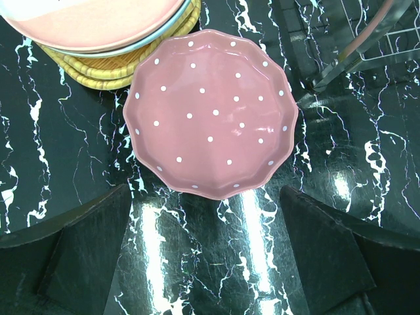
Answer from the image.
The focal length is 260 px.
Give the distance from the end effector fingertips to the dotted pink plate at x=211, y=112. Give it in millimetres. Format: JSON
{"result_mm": 170}

